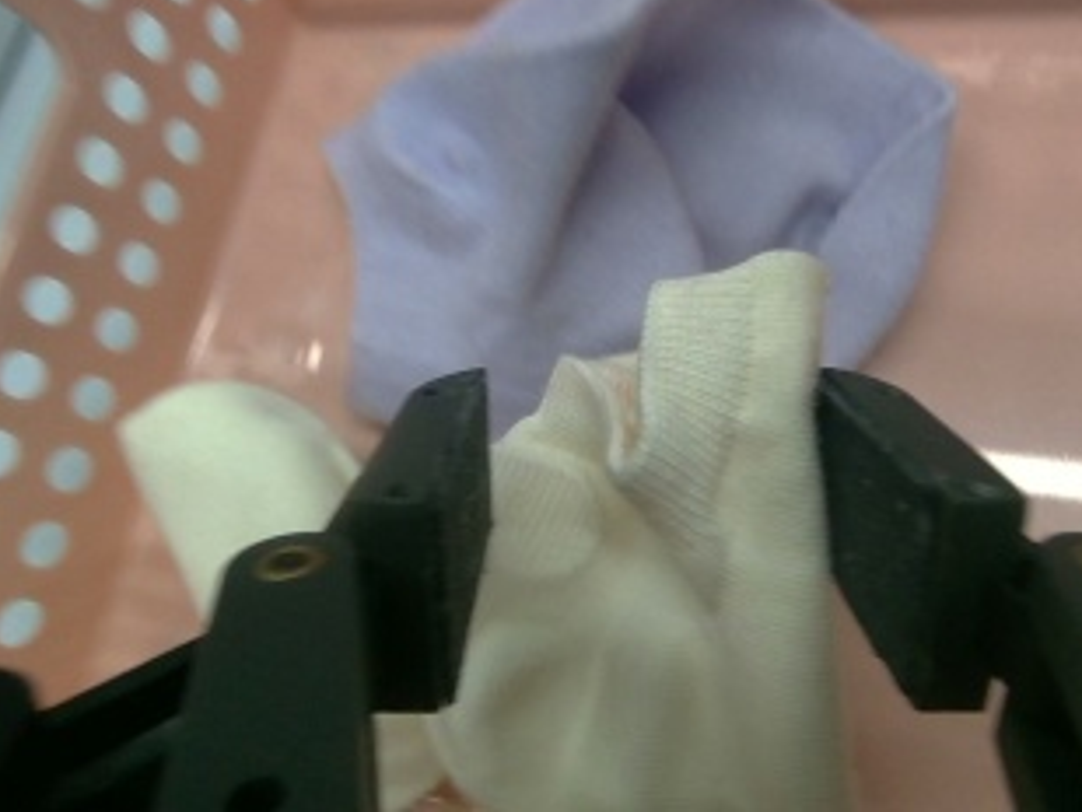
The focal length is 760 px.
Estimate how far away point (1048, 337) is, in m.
0.133
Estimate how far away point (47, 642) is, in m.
0.149
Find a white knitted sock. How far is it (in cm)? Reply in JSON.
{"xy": [649, 701], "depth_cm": 9.3}
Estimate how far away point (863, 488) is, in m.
0.083
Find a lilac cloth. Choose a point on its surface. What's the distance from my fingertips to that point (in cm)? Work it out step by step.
Where the fingertips would meet: pixel (649, 436), depth ≈ 11.2 cm
Lilac cloth: pixel (670, 124), depth ≈ 13.3 cm
Forward = object depth - fingertip depth = 13.3 - 11.2 = 2.1 cm
Right of the fingertips ≈ 0.5 cm
Down from the fingertips ≈ -5.3 cm
Total distance = sqrt(forward^2 + right^2 + down^2) = sqrt(2.1^2 + 0.5^2 + (-5.3)^2) = 5.7 cm
